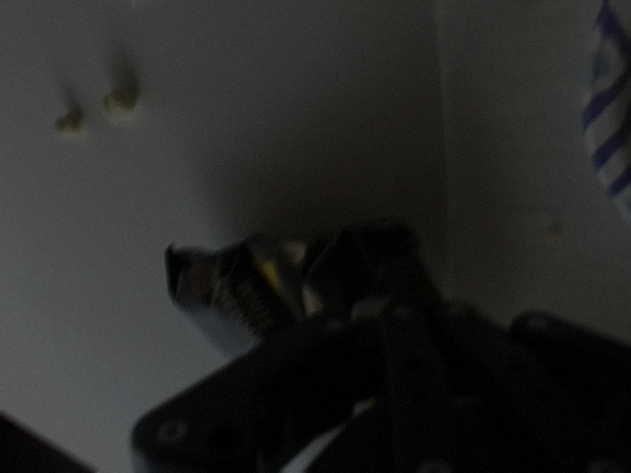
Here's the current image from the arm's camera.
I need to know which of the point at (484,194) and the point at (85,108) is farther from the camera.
point at (85,108)
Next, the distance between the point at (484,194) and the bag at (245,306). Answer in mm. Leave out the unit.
120
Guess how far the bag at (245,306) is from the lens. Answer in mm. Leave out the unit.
221
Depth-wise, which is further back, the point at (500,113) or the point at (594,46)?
point at (500,113)
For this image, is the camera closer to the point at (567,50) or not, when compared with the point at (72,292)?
yes
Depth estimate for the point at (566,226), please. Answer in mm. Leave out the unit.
210
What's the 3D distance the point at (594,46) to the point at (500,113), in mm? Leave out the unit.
53
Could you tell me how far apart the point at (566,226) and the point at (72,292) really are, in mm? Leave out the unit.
373
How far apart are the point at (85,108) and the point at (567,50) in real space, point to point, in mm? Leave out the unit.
270
